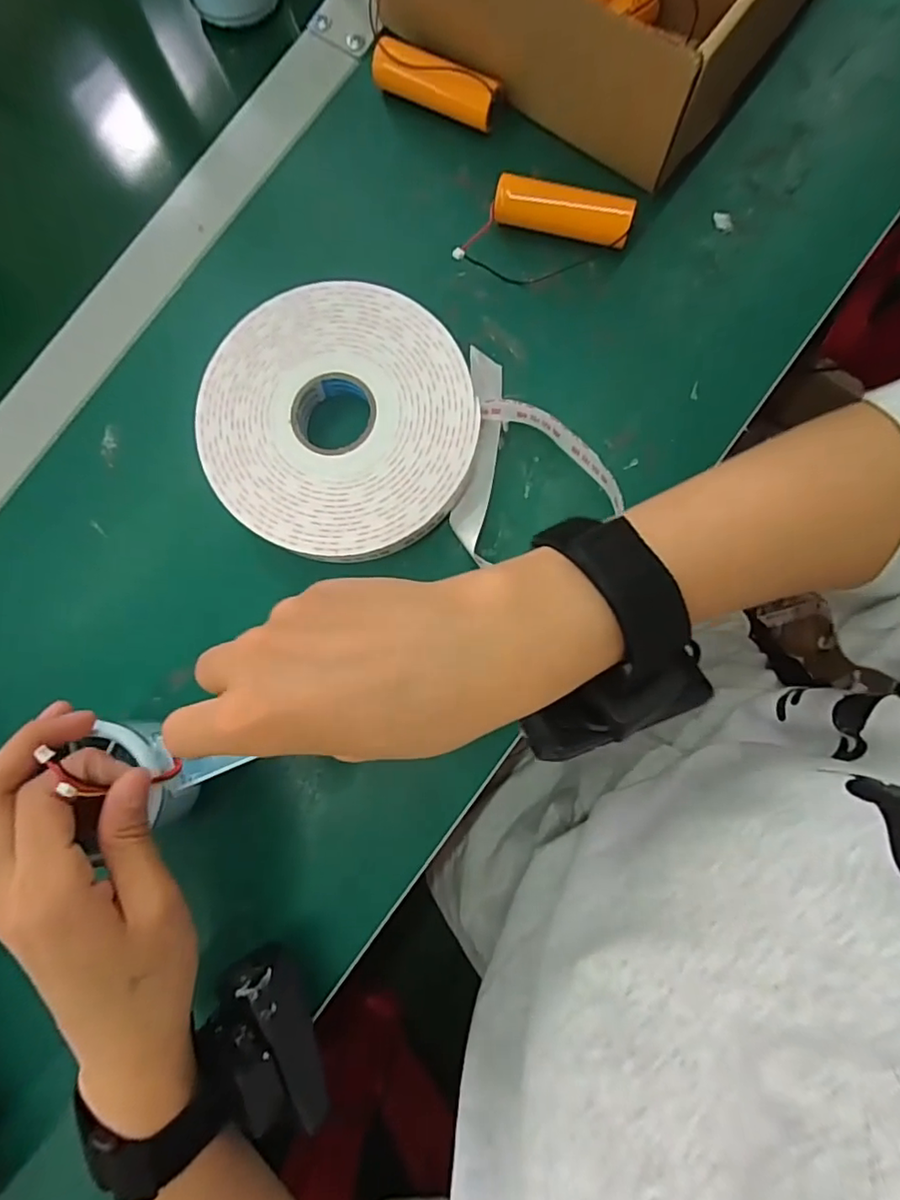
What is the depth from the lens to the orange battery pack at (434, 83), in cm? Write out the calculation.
Edges: (372, 58), (492, 107)
True span across the view ≈ 7.1 cm
Span in the image = √((492 − 372)² + (107 − 58)²) = 130 px
Focal length ≈ 580 px
Distance from the camera = focal length × true span ÷ span in the image = 580 × 7.1 ÷ 130 = 31.7 cm
